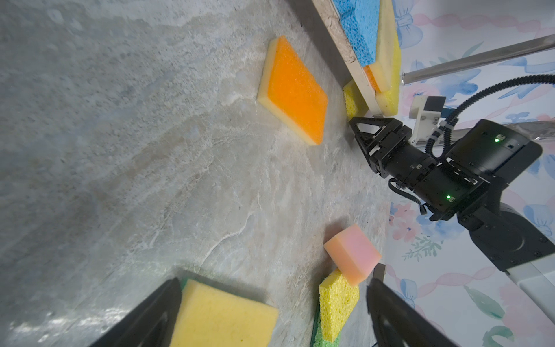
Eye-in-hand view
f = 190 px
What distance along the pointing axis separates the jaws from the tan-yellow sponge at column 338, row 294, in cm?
about 12.9 cm
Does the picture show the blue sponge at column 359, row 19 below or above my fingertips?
above
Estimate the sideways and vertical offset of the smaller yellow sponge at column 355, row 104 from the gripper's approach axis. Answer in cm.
16.8 cm to the right, then 3.8 cm up
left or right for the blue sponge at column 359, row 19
right
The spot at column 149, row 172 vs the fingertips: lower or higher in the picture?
higher
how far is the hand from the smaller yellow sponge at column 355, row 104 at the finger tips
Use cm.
about 38.0 cm
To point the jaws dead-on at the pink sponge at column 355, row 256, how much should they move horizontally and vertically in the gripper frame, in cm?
13.4 cm to the right, then 15.4 cm down
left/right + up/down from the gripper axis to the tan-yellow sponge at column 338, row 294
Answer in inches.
4.0 in to the right, then 7.7 in down
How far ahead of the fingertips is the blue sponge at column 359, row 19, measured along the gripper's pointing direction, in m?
about 0.184 m
